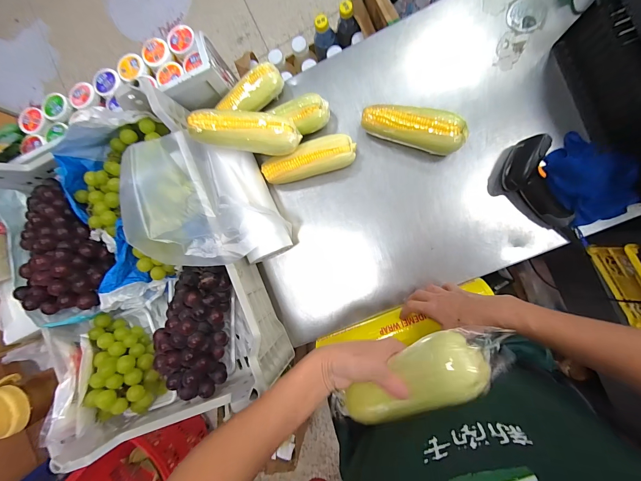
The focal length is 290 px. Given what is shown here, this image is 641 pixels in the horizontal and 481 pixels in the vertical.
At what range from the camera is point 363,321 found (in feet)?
1.798

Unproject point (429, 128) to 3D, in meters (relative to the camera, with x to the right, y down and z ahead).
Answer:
(0.180, -0.184, 0.485)

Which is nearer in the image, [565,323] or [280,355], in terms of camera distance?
[565,323]

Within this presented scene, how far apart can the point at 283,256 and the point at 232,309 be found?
0.458ft

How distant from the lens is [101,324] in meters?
0.538

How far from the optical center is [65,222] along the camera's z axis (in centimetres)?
53.6

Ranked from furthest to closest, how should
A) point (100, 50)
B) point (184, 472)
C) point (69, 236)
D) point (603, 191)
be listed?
point (100, 50) → point (69, 236) → point (603, 191) → point (184, 472)

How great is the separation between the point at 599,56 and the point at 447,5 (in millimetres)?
265

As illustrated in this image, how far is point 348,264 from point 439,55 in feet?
1.395

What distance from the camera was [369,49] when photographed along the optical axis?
0.561 metres

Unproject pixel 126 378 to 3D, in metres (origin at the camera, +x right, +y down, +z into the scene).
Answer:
(-0.329, 0.234, 0.501)

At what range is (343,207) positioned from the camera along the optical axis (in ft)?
1.883

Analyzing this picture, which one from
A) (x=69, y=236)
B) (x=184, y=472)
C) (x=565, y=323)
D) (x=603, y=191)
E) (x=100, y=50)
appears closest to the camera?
(x=184, y=472)

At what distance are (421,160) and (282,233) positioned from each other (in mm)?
292

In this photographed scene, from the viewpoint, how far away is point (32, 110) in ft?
1.941

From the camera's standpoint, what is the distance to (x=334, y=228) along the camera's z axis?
1.906 feet

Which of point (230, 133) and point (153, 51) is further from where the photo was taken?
point (153, 51)

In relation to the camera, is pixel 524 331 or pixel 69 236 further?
pixel 69 236

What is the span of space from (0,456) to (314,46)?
1922 mm

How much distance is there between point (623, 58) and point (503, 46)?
176 mm

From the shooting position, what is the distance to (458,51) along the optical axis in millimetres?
543

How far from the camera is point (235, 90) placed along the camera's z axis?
56.1cm

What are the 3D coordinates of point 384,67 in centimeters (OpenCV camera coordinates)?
(12.1, -33.0, 56.1)
